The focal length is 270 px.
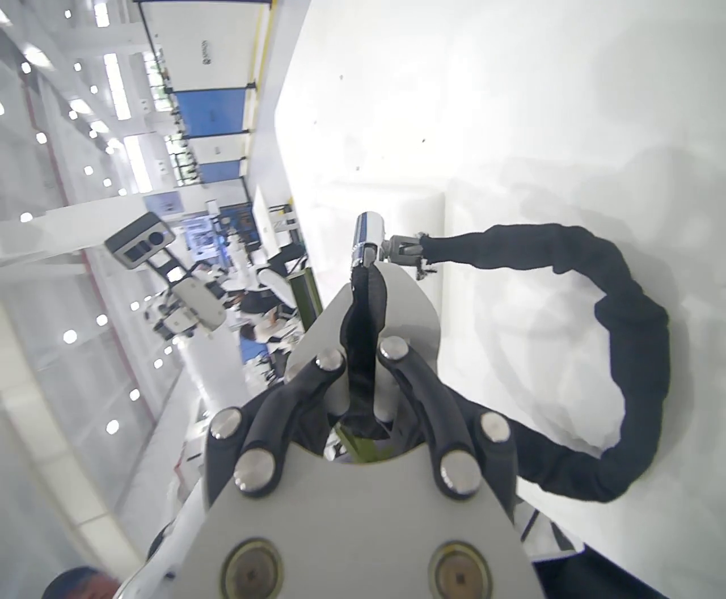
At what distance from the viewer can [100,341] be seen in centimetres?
490.9

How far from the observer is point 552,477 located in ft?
0.540

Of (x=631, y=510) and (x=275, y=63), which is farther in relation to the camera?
(x=275, y=63)

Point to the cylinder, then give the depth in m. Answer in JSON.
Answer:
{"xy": [368, 237], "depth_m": 0.135}

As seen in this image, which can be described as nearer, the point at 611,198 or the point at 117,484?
the point at 611,198

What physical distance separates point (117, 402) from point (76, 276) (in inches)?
98.56

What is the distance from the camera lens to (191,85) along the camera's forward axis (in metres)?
2.909

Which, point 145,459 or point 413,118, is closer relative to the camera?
point 413,118

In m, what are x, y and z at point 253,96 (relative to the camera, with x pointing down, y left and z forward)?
(-2.500, 1.418, 3.367)

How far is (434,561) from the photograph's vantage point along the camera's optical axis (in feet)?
0.149

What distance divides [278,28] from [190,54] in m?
1.039

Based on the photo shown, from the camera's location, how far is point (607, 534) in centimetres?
18.3

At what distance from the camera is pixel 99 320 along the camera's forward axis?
16.380 ft

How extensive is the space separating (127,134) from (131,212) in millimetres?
2231

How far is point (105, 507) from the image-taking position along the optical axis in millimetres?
3306

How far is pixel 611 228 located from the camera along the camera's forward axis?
0.138 meters

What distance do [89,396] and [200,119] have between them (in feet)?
15.801

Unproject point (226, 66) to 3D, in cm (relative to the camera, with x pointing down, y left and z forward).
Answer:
(-250.1, 152.6, 285.4)
